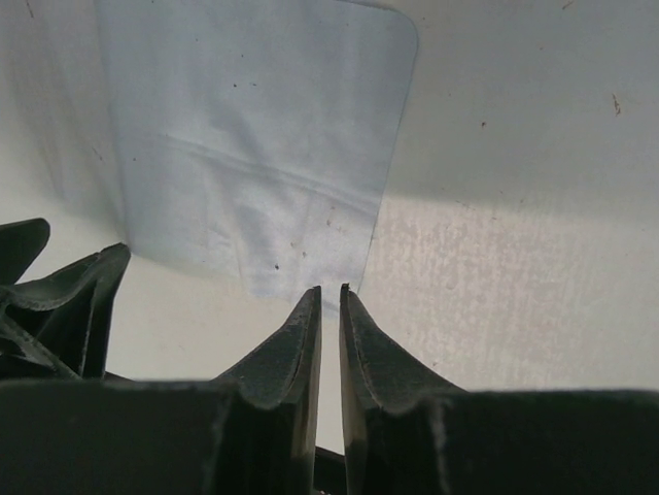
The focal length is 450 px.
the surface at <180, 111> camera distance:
198 mm
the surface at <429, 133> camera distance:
160 mm
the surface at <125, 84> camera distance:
202 mm
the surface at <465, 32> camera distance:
141 mm
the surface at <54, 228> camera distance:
273 mm
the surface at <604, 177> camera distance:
144 mm
